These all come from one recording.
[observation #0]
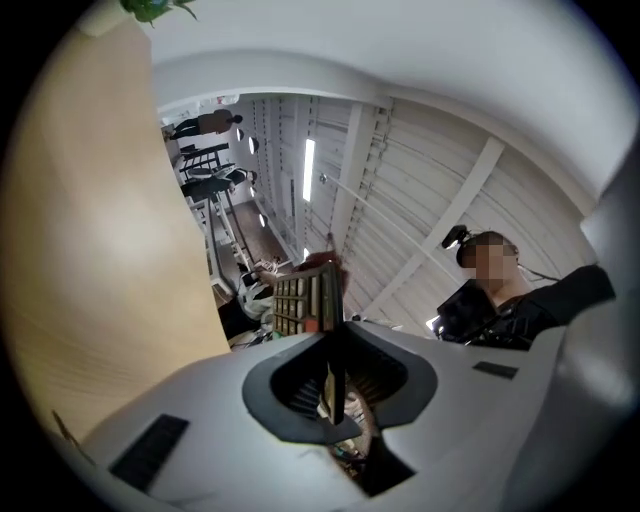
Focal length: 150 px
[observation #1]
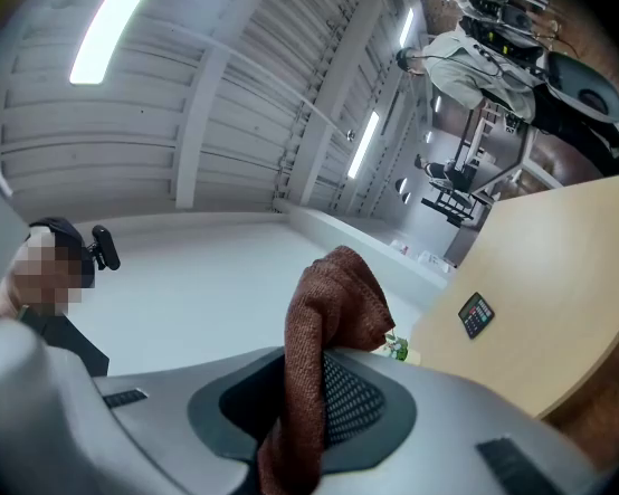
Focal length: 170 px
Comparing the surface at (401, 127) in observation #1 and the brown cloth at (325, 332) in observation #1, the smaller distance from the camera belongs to the brown cloth at (325, 332) in observation #1.
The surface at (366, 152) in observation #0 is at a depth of 2.05 metres.
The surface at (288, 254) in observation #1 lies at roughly 1.51 metres from the camera.
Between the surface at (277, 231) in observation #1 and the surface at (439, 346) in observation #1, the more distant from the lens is the surface at (277, 231) in observation #1.
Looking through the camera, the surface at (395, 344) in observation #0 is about 0.07 metres away.
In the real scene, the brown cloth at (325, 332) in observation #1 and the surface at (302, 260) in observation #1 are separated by 1.40 metres, point to point.
